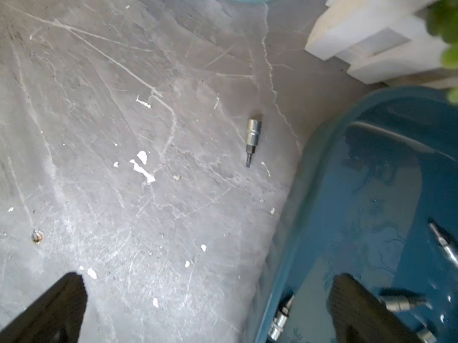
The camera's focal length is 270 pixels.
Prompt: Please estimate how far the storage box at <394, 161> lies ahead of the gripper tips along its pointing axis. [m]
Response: 0.115 m

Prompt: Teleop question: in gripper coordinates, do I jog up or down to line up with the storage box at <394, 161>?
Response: down

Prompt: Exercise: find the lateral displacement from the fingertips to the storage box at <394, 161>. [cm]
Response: right: 14.3 cm

